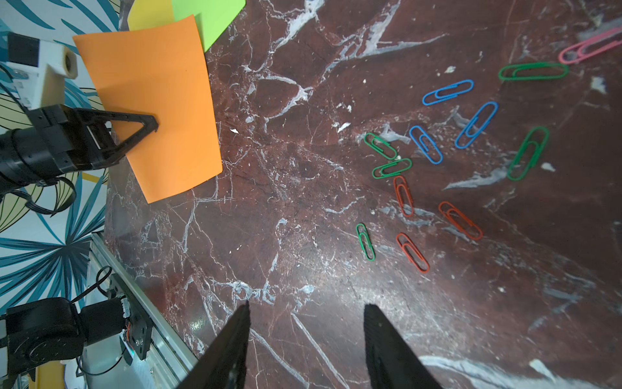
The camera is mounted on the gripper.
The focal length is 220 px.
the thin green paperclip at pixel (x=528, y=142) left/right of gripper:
right
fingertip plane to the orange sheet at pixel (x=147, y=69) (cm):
27.1
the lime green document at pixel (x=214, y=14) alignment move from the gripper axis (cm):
12.3 left, then 15.5 up
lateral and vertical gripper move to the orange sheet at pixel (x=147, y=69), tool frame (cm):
21.8 left, then 9.4 up
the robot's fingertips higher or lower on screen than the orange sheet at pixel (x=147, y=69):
lower
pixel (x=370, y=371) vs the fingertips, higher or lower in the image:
lower
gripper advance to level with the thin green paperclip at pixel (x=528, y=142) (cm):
5.7
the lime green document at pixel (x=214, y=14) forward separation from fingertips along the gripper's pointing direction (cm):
29.2
